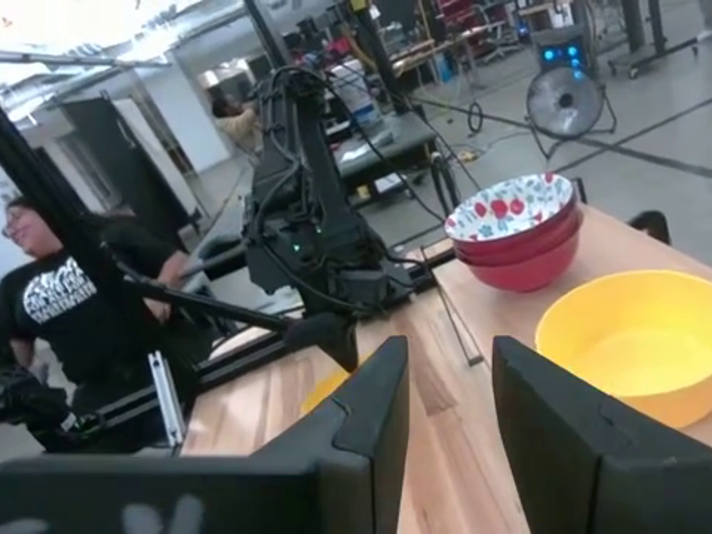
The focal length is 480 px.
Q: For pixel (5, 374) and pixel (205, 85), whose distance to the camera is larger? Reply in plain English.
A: Pixel (205, 85) is deeper.
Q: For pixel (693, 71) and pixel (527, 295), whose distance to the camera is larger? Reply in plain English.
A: Pixel (693, 71) is deeper.
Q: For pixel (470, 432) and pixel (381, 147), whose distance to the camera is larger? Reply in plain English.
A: Pixel (381, 147) is deeper.
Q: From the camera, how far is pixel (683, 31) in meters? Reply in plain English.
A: It's about 4.26 m away.
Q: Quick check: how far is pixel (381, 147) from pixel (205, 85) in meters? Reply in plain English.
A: Around 4.13 m, point to point.
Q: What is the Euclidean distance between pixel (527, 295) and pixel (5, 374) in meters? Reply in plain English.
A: It comes to 0.84 m.
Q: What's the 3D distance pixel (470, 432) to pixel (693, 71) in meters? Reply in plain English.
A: The distance is about 4.55 m.
